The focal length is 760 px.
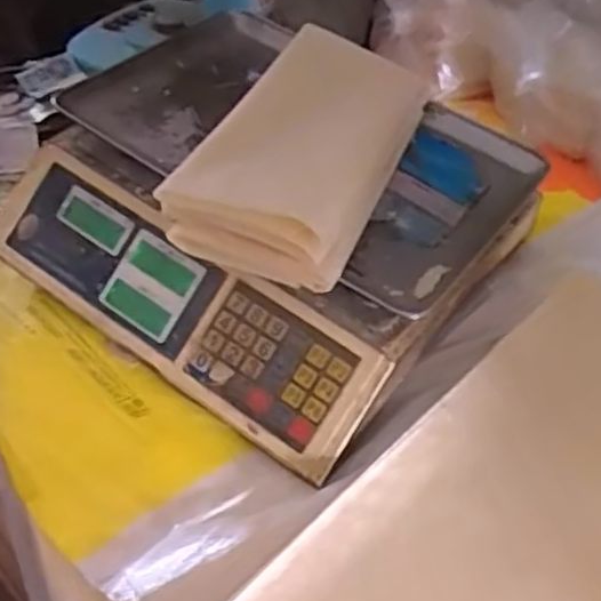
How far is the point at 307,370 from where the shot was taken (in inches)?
20.06

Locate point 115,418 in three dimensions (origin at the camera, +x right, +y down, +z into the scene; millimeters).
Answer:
(-127, 82, 522)

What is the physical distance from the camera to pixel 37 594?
466 mm

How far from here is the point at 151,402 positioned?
53.4cm

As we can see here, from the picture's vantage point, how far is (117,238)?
567mm

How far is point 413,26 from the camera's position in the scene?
2.746 ft

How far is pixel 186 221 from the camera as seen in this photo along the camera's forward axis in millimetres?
485

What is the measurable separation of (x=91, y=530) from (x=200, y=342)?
0.479 ft

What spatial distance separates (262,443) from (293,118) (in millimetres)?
228

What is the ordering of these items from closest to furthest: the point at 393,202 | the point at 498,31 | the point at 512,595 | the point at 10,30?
1. the point at 512,595
2. the point at 393,202
3. the point at 498,31
4. the point at 10,30

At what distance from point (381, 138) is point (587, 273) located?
8.90 inches

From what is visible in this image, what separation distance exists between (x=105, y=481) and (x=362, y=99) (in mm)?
312

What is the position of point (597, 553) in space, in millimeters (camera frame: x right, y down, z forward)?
(183, 156, 457)

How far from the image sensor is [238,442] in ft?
1.722

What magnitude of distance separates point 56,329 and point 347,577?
0.285 metres

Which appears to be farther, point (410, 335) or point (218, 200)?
point (410, 335)

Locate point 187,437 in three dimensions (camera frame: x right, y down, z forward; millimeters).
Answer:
(-78, 95, 522)

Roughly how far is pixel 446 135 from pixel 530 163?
0.246ft

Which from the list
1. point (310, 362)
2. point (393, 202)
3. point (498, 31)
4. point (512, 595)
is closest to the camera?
point (512, 595)

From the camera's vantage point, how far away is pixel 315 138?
51.7 cm

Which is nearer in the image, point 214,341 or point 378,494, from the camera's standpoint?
point 378,494

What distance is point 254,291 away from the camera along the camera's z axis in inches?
20.79
